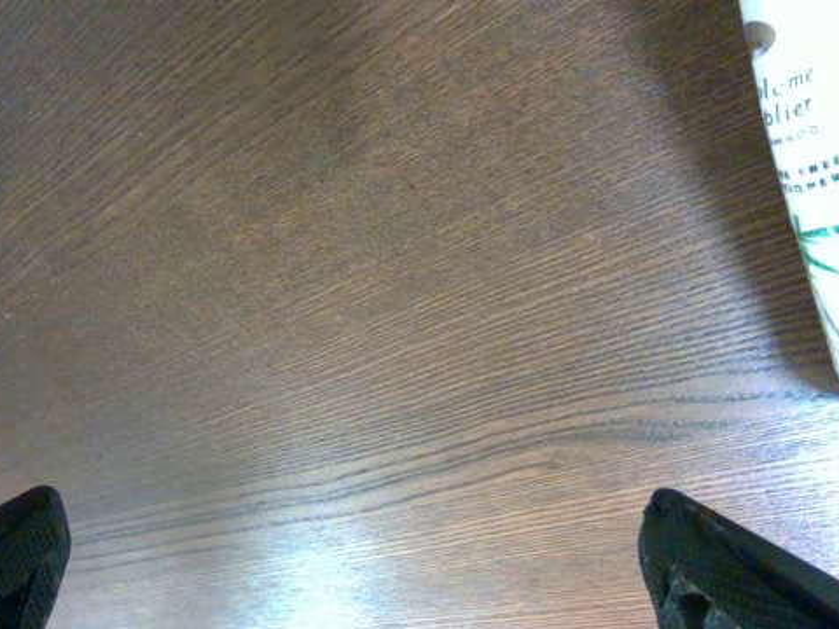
To bring the tool in line with the white bottle at (824, 193), nudge it right.
The forward offset of the white bottle at (824, 193) from the gripper's fingertips along the gripper's pointing direction is 0.058 meters.
Looking through the wrist camera, the vertical separation between the gripper's forward line and the white bottle at (824, 193) is 0.042 meters up.
